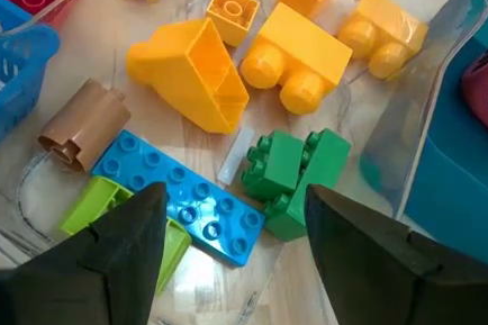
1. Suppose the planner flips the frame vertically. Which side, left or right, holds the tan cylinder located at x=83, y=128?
Left.
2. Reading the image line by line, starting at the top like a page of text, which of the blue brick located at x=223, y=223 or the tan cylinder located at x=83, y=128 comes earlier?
The tan cylinder.
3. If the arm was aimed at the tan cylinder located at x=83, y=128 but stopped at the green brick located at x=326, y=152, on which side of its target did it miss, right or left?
Right.
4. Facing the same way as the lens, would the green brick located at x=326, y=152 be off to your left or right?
Right.
